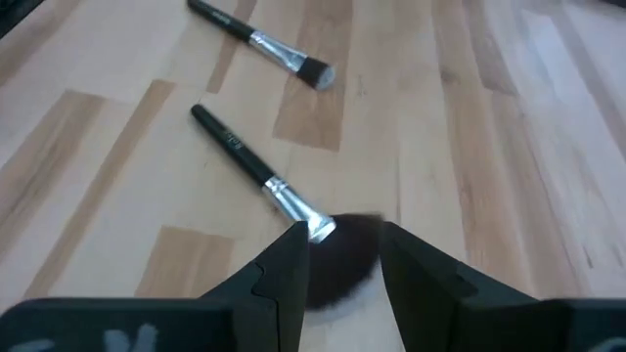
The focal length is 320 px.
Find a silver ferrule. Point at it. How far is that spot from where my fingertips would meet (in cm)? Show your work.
Where the fingertips would meet: pixel (344, 232), depth: about 10.9 cm
Silver ferrule: pixel (288, 200), depth: about 17.6 cm
Forward = object depth - fingertip depth = 17.6 - 10.9 = 6.7 cm
Right of the fingertips: about -2.5 cm
Down from the fingertips: about -0.6 cm
Straight-line distance = sqrt(forward^2 + right^2 + down^2) = sqrt(6.7^2 + (-2.5)^2 + (-0.6)^2) = 7.2 cm
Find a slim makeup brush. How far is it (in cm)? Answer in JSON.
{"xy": [314, 71], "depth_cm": 23.7}
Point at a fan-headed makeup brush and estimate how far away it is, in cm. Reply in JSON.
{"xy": [344, 234], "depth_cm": 18.1}
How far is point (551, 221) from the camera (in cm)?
22.4
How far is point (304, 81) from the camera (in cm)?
24.3
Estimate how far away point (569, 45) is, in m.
0.377
